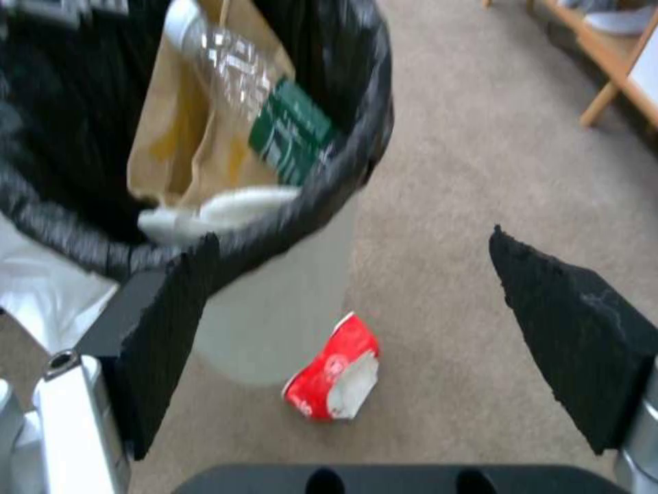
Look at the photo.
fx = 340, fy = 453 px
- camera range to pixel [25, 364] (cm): 54.0
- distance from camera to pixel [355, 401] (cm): 52.5
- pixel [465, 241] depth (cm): 74.0
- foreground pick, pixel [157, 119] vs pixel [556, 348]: pixel [556, 348]
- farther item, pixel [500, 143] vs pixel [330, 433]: pixel [500, 143]
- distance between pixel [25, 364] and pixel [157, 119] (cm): 47.7
